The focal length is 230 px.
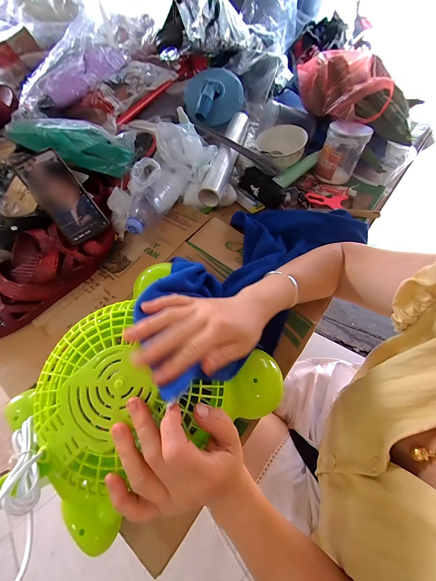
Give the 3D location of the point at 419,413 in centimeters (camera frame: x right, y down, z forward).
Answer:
(19.7, 12.0, 22.6)

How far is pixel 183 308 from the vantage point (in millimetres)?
244

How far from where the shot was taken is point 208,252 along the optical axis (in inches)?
17.33

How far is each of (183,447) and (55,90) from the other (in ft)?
2.16

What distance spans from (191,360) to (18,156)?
0.47m

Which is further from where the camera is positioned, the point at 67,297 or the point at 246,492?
the point at 67,297

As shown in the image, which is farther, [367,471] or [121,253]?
[121,253]

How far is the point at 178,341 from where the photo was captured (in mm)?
219

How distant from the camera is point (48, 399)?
0.708ft

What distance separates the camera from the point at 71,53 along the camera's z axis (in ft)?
1.59

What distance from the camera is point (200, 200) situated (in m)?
0.49

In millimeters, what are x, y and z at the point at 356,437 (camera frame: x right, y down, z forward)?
(165, 175, 276)

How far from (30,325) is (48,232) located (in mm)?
164

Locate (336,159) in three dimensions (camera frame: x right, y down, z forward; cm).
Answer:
(24.9, -27.4, 48.4)

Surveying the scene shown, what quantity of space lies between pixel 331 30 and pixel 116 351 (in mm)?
1768

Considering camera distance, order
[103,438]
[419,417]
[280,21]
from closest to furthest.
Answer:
[103,438], [419,417], [280,21]

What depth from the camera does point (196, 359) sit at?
211 millimetres

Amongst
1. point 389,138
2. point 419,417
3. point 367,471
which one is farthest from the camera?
point 389,138

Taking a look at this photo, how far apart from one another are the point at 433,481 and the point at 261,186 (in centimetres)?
49.9

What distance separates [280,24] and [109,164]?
2.570ft

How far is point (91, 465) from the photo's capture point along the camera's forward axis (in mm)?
197

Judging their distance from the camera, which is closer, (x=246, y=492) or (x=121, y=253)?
(x=246, y=492)

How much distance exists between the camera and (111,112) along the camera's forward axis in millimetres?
496
